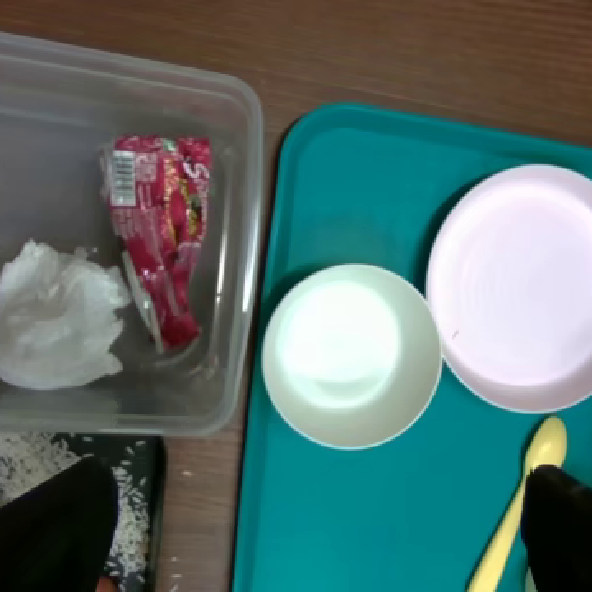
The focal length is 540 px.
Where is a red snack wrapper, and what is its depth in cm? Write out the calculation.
Position in the image: (165, 222)
Opposite edges: (157, 137), (157, 344)
Size in pixels = 344 - 137 = 207 px
Physical size ~ 13.0 cm
Distance = focal length * physical size / size in pixels = 540 * 13.0 / 207 = 33.9 cm
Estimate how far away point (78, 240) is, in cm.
35.5
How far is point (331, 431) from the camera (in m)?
0.379
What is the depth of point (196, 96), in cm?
28.6
